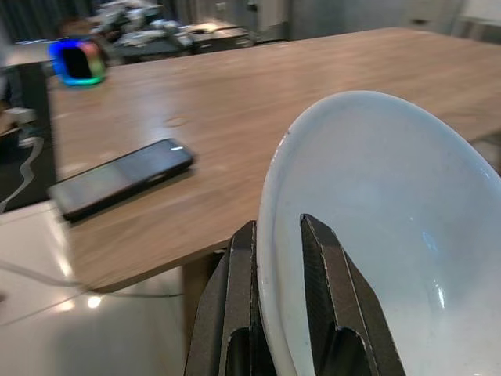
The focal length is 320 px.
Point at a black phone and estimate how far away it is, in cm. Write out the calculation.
Pixel: (118, 178)
Edge pixels: (57, 205), (190, 151)
Size in the image = sqrt((190 - 57)**2 + (205 - 151)**2) = 144 px
Real size ~ 15.4 cm
Distance = focal length * real size / size in the image = 320 * 15.4 / 144 = 34.2 cm
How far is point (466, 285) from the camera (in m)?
0.146
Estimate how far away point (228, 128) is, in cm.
47.9
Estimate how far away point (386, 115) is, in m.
0.142
